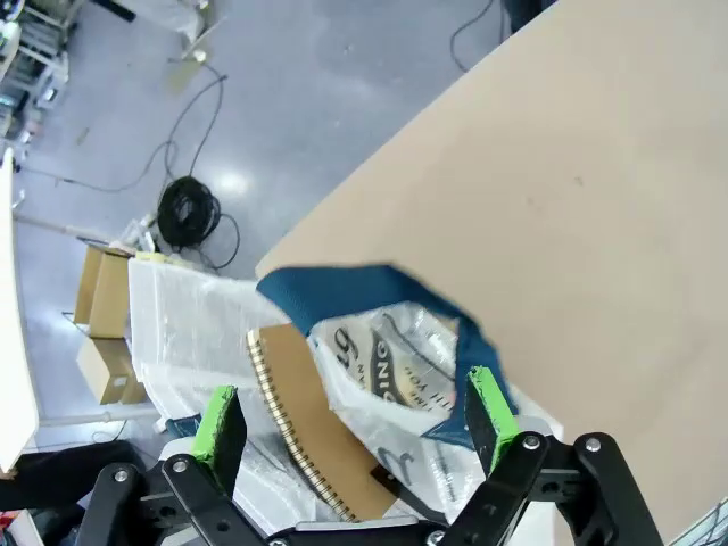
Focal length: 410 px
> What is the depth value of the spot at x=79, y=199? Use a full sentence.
The spot at x=79, y=199 is at a depth of 243.7 centimeters.
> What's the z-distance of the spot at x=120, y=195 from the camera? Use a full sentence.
In camera coordinates, the spot at x=120, y=195 has a depth of 218.7 centimeters.
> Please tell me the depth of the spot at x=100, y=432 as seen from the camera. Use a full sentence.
Measured from the camera, the spot at x=100, y=432 is 206.8 centimeters away.
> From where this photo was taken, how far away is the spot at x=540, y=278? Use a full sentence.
The spot at x=540, y=278 sits 40.2 centimeters from the camera.
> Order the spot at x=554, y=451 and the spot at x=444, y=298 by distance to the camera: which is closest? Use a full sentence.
Out of the spot at x=554, y=451 and the spot at x=444, y=298, closest to the camera is the spot at x=554, y=451.
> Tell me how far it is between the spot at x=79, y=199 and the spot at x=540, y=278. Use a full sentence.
The 3D distance between the spot at x=79, y=199 and the spot at x=540, y=278 comes to 307.1 centimeters.
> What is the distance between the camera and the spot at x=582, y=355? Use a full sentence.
The z-distance from the camera to the spot at x=582, y=355 is 37.6 centimeters.
